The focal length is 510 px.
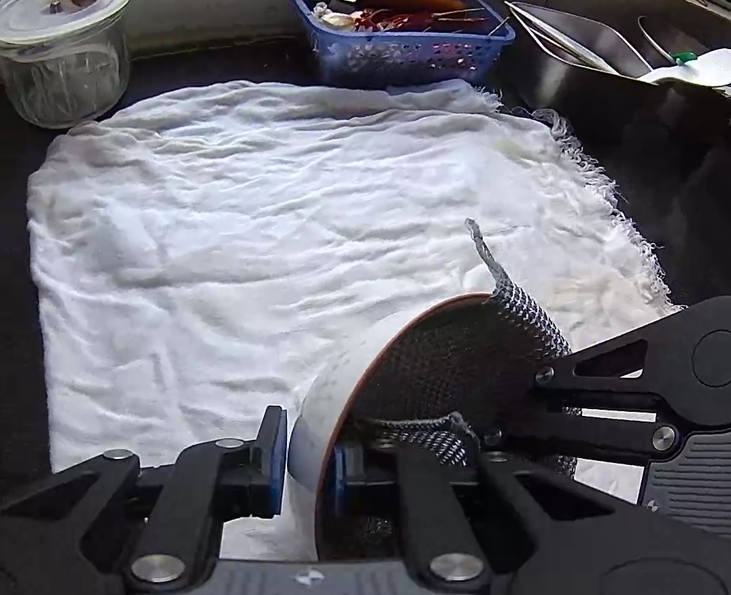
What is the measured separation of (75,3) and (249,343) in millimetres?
235

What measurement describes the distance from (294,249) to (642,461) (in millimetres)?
191

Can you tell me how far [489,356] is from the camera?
149mm

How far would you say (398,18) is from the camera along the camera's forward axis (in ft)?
1.14

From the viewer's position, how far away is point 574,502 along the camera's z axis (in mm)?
78

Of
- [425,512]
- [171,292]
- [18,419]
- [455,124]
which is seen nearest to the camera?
[425,512]

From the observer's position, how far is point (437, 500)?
79 mm

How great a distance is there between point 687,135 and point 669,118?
27 mm

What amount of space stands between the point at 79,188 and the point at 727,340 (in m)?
0.31

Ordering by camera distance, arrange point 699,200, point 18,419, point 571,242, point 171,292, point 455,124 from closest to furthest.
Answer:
point 18,419 < point 171,292 < point 571,242 < point 455,124 < point 699,200

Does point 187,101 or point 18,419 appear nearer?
point 18,419

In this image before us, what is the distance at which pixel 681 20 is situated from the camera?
0.47 m

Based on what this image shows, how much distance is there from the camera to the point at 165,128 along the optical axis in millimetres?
296

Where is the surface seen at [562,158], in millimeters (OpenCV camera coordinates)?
(146, -100, 347)

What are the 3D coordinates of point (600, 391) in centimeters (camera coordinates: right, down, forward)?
(7.2, 2.8, 14.2)

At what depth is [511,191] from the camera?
12.37 inches

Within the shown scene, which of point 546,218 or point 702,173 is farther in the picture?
point 702,173

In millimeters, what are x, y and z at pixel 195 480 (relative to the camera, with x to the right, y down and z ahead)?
(-29, 32, 83)

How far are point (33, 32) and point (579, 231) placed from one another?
354 mm

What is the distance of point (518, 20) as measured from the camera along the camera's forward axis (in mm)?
357

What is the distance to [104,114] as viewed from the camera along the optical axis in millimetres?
295

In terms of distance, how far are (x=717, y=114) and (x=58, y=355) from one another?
0.57 meters
